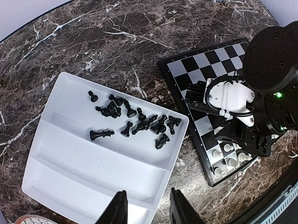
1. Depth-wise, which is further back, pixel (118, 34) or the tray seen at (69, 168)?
Pixel (118, 34) is more distant.
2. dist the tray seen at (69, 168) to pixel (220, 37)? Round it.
About 48 centimetres apart.
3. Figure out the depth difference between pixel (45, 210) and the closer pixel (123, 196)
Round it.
Close to 18 centimetres.
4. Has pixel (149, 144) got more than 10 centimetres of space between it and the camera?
Yes
